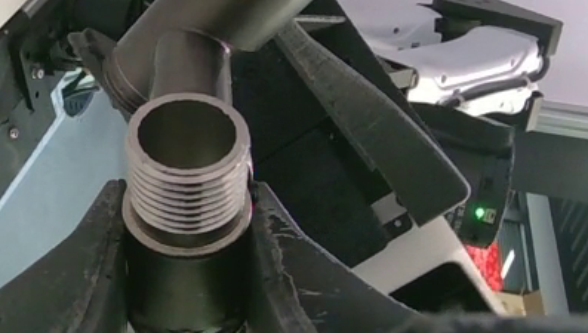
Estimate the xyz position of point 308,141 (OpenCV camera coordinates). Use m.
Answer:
(0.005, -0.010, 0.240)

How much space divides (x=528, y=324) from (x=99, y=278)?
2.48 inches

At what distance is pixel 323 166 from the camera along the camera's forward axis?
0.24 m

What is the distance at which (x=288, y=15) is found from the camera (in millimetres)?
159

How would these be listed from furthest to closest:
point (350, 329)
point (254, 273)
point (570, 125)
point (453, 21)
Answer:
1. point (570, 125)
2. point (453, 21)
3. point (254, 273)
4. point (350, 329)

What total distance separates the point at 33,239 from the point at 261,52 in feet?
1.36

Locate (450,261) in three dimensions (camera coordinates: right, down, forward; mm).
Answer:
(54, 33, 238)

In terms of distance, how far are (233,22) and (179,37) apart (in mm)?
14

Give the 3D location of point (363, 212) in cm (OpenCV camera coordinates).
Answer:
(2.4, 1.6, 23.9)

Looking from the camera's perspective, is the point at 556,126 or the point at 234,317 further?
the point at 556,126

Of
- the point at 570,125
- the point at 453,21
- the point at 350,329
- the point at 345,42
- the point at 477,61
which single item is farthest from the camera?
the point at 570,125

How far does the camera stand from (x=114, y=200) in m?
0.12

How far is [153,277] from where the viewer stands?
4.57 inches

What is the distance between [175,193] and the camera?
0.11 metres

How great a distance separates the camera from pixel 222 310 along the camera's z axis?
12.4 centimetres

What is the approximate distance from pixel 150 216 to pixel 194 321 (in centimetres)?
2.4

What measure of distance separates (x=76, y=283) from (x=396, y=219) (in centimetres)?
16.8

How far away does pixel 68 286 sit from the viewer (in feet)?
0.27

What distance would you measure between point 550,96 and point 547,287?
438.5 cm

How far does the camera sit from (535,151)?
1074 millimetres

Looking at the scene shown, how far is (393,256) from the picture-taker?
23.9cm

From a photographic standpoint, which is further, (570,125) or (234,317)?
(570,125)
